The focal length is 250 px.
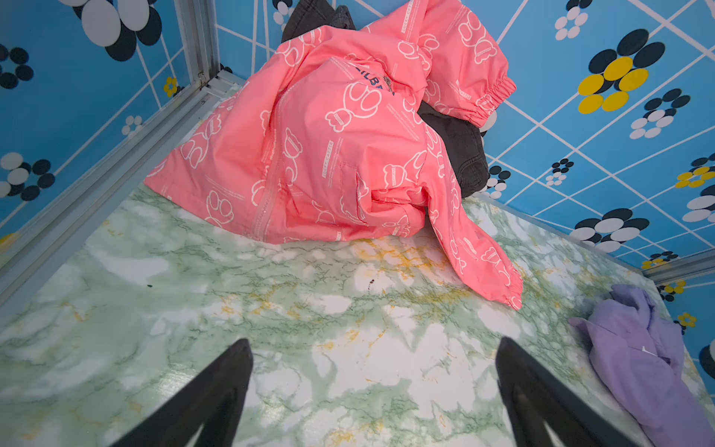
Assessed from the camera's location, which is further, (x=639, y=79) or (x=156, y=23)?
(x=639, y=79)

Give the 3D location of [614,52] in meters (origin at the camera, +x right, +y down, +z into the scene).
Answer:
(0.360, -0.216, 0.370)

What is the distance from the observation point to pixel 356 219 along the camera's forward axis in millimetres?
309

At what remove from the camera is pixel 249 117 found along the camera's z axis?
0.969 feet

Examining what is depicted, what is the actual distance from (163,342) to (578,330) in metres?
0.65

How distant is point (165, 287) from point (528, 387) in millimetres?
334

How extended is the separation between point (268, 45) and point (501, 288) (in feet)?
1.84

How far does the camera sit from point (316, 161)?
284 millimetres

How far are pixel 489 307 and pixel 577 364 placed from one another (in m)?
0.19

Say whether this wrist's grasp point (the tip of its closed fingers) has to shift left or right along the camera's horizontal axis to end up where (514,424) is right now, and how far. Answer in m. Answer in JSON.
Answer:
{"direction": "right", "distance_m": 0.047}

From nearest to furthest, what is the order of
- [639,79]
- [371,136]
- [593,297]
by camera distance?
1. [371,136]
2. [639,79]
3. [593,297]

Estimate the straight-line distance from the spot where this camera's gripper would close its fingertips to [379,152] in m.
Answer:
0.21

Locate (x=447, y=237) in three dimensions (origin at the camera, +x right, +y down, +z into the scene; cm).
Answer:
(11.1, 3.8, 36.4)

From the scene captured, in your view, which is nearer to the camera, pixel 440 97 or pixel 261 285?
pixel 261 285

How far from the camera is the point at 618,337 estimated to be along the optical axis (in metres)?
0.43

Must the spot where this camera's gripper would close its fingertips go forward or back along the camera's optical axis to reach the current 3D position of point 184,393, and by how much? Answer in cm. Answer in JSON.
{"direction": "back", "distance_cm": 2.9}

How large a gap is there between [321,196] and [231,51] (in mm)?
350

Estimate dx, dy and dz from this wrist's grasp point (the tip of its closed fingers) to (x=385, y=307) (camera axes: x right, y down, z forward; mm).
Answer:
(20, 80, 261)

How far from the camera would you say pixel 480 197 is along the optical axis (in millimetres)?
604

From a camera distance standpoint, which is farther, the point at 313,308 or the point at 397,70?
the point at 397,70

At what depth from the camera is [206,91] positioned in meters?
0.44

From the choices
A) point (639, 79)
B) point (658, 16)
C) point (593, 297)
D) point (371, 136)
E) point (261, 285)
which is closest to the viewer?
point (371, 136)

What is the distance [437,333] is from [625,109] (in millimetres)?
474

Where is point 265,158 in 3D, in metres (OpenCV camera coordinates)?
(-0.144, -0.064, 0.338)

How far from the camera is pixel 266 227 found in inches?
12.16

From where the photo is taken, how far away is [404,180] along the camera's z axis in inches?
11.94

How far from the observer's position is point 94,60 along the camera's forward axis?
0.964 feet
